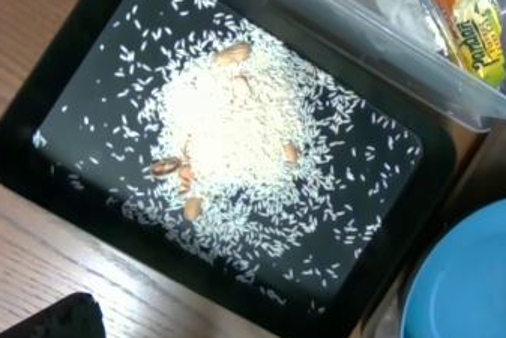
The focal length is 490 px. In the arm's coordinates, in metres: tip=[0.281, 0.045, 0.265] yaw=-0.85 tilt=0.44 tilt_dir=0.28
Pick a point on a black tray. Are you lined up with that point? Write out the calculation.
Black tray: at (33, 175)
Going straight down, the gripper lands at: (247, 169)
Gap right in the image ~ -0.147 m
Gap up in the image ~ -0.004 m
Image right, in the arm's axes = (cos(yaw), sin(yaw)) = (cos(-0.85), sin(-0.85)) = (0.660, -0.751)
Image up, in the arm's axes = (-sin(yaw), cos(yaw)) = (0.751, 0.660)
Move = gap right * image right + gap up * image up = -0.147 * (0.660, -0.751) + (-0.004) * (0.751, 0.660) = (-0.100, 0.108) m
Target = tip + move = (0.281, 0.045) + (-0.100, 0.108) = (0.181, 0.153) m
Length of the move = sqrt((-0.100)**2 + 0.108**2) = 0.147 m
Lined up (within 0.02 m)? 0.147 >= 0.02, so no
